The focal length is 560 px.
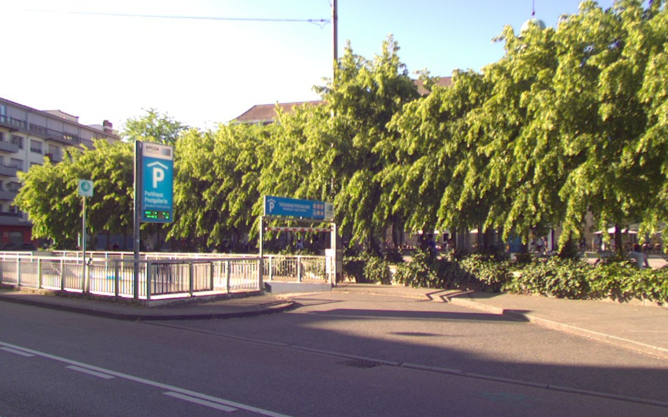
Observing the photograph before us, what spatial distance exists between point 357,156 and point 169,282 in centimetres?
897

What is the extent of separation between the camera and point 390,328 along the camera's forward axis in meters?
10.7

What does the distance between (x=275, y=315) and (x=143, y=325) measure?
9.86 ft

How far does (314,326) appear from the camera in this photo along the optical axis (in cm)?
1091

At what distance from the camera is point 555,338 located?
9699mm

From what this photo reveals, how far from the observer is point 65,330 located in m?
9.90

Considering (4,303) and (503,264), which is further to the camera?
(503,264)

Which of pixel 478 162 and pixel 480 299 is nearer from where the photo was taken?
pixel 480 299

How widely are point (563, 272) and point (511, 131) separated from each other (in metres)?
3.80

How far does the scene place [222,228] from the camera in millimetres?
27445

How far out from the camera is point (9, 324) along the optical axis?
34.9 feet

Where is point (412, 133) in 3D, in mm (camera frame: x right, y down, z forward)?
(2444, -2293, 18218)

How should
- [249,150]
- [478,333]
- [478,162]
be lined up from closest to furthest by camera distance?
[478,333]
[478,162]
[249,150]

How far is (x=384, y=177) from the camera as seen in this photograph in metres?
18.3

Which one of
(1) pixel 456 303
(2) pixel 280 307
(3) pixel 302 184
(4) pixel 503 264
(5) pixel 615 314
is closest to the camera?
(5) pixel 615 314

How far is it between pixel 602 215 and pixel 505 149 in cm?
305

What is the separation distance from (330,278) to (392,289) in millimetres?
2201

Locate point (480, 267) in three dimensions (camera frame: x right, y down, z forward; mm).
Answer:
(4259, 1697, 17008)

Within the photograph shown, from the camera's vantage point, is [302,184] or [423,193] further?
[302,184]

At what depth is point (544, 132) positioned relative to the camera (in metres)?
14.5

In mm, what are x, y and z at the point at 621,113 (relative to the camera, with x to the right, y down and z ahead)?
(6347, -2041, 13274)

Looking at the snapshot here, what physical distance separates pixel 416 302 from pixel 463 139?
482 cm

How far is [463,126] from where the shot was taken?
1696 cm
